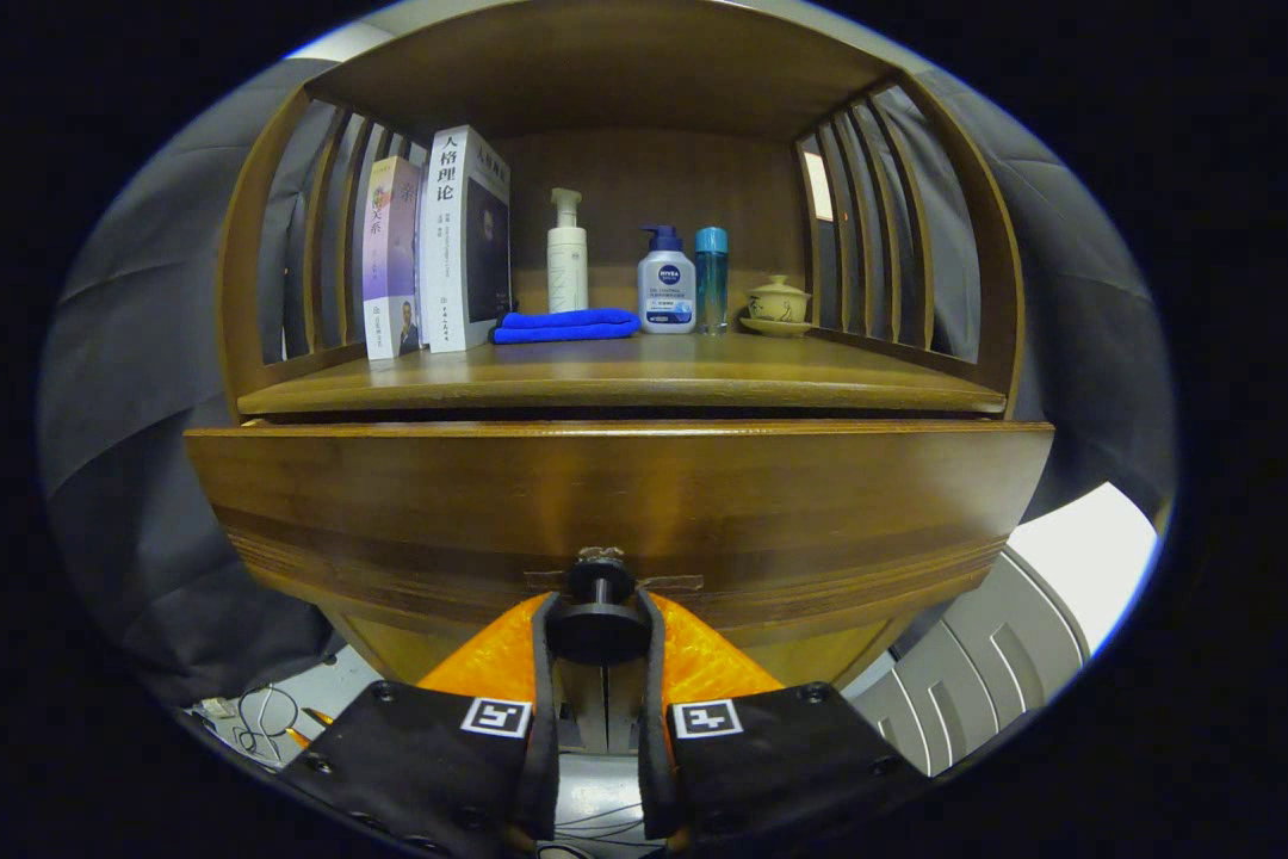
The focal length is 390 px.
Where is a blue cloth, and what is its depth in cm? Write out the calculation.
Location: (602, 323)
Edge pixels: (494, 329), (640, 321)
Apparent size = √((640 − 494)² + (329 − 321)²) = 146 px
Real size ≈ 13.7 cm
Distance from the camera = focal length × real size / apparent size = 390 × 13.7 / 146 = 36.6 cm
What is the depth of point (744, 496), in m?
0.15
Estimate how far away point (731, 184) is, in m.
0.40
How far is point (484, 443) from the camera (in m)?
0.14
